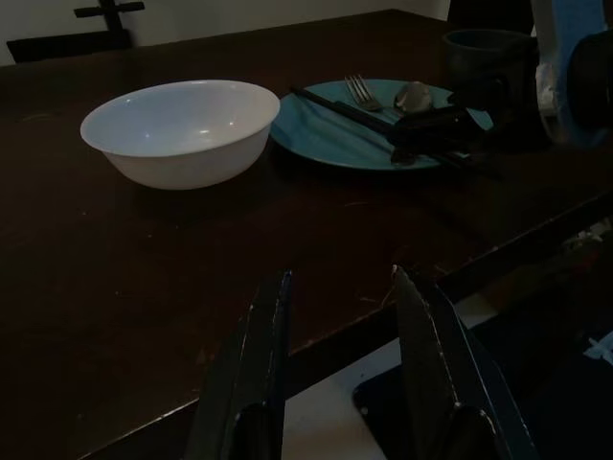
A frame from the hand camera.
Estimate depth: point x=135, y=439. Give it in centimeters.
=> Around 16.1 centimeters.
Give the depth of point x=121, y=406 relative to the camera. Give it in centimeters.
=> Around 16.8 centimeters.
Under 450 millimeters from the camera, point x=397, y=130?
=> Yes.
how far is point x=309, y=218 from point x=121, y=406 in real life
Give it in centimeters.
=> Around 15.7 centimeters.
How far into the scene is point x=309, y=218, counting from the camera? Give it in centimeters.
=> Around 27.4 centimeters.
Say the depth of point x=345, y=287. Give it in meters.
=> Around 0.221 meters.
